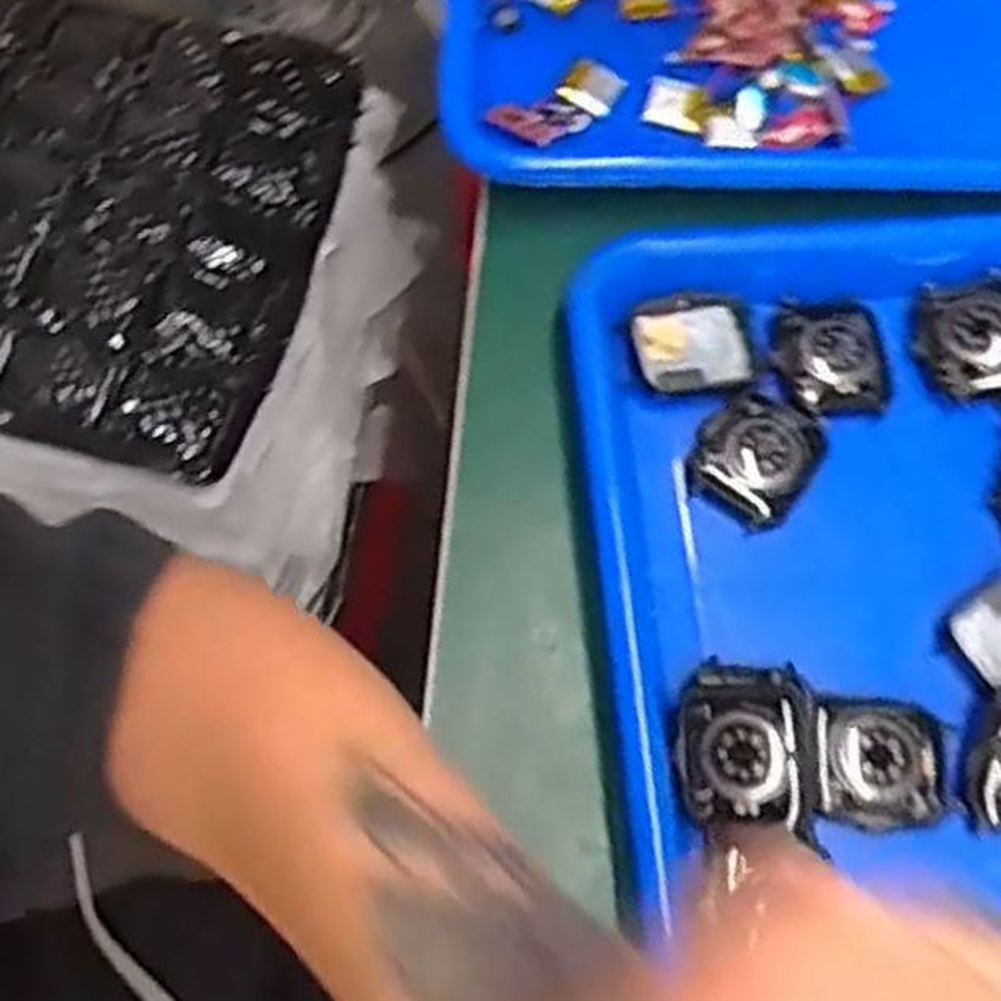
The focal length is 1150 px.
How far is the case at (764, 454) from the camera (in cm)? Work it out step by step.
Opposite edges: (788, 403), (719, 508)
Actual size: about 4.3 cm
Size in the image = sqrt((788 - 719)^2 + (508 - 403)^2) = 126 px
Depth = focal length * actual size / size in the image = 1150 * 4.3 / 126 = 39.2 cm
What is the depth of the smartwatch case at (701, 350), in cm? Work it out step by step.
Opposite edges: (629, 346), (753, 346)
Actual size: about 4.5 cm
Size in the image = 753 - 629 = 124 px
Depth = focal length * actual size / size in the image = 1150 * 4.5 / 124 = 41.7 cm
